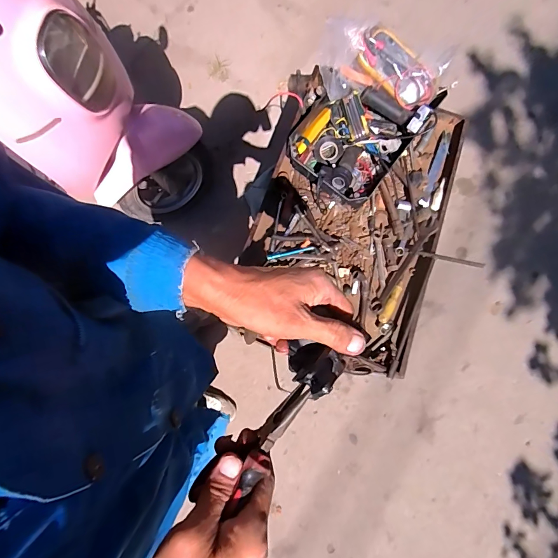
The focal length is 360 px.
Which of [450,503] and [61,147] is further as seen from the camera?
[450,503]

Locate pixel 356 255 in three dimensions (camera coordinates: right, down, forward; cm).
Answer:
(17.1, -5.3, 79.3)

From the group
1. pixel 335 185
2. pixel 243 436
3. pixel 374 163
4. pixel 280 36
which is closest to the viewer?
pixel 243 436

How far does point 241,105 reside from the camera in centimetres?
157.2

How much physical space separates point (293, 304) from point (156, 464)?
0.772 feet

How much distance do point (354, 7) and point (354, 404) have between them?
180.2 centimetres

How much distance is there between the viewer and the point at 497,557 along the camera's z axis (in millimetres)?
1232

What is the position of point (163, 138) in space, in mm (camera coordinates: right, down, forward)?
(-364, -443, 1129)

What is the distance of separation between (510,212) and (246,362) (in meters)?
1.267

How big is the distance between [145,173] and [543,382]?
1.635 metres

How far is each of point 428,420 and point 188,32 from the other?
6.210 feet

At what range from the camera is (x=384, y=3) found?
5.524 feet

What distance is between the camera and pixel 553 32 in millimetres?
1635

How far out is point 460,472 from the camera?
1308mm

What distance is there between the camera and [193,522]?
0.819 feet

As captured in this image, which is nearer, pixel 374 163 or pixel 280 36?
pixel 374 163

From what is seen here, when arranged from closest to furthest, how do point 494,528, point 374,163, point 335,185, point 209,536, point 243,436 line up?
1. point 209,536
2. point 243,436
3. point 335,185
4. point 374,163
5. point 494,528

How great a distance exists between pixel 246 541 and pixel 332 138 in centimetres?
73.5

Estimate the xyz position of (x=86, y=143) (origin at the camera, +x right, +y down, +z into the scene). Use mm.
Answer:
(-477, -337, 887)

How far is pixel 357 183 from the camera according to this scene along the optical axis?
0.777m

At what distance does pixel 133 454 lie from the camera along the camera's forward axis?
0.325 meters

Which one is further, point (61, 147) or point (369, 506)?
point (369, 506)

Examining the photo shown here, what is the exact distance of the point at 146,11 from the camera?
62.15 inches
